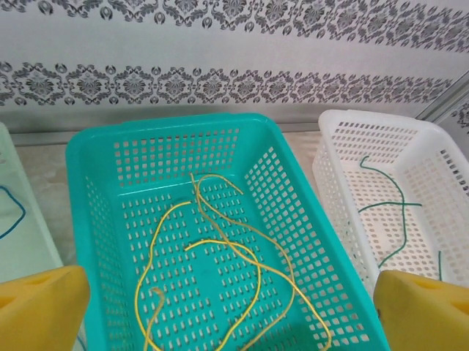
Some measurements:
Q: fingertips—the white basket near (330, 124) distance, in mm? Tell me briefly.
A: 409 millimetres in a straight line.
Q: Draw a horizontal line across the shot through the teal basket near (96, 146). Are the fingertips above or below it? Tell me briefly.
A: In the shot, the fingertips are below the teal basket near (96, 146).
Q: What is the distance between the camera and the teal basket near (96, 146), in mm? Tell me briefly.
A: Roughly 318 millimetres from the viewpoint.
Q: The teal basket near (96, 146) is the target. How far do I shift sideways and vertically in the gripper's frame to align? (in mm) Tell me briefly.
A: You'd move 150 millimetres to the left and 36 millimetres down.
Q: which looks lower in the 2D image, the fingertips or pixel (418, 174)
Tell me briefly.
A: In the 2D image, the fingertips appear lower than pixel (418, 174).
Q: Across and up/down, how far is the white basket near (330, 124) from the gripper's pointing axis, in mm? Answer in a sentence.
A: It's 154 millimetres to the right and 51 millimetres down in the gripper's frame.
